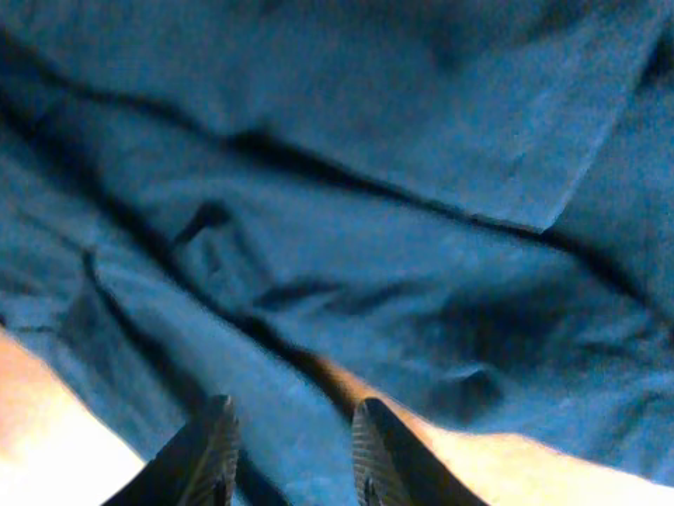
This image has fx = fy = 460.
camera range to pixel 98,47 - 22.4 centimeters
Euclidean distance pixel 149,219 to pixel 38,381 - 30.9 centimeters
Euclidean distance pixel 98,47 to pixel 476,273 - 21.5 centimeters
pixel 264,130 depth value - 19.4 centimeters
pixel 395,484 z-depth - 6.9 centimeters
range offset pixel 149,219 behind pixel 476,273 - 7.3 centimeters
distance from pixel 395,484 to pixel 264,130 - 15.8 centimeters
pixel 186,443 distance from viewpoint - 6.8 centimeters
